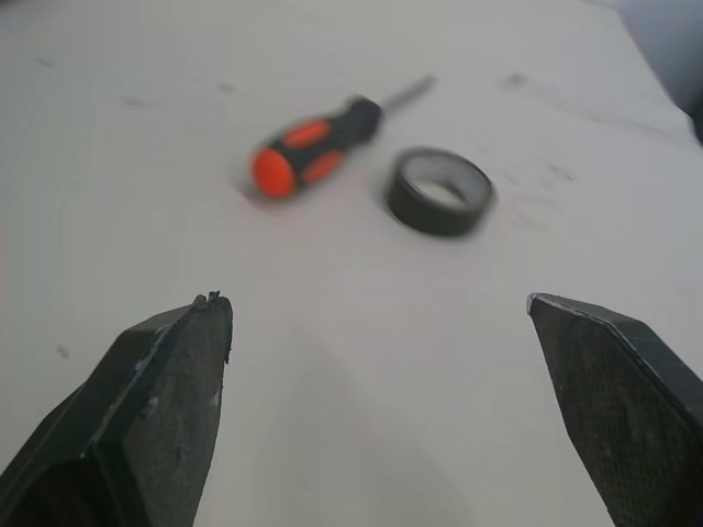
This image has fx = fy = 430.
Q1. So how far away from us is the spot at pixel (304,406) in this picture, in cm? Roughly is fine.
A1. Around 12 cm

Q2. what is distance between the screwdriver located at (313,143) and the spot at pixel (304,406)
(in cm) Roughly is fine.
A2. Around 12 cm

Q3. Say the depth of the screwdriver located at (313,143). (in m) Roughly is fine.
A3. Around 0.19 m

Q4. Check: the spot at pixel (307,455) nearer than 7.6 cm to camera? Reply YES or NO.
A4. NO

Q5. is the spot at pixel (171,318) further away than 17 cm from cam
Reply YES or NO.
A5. NO

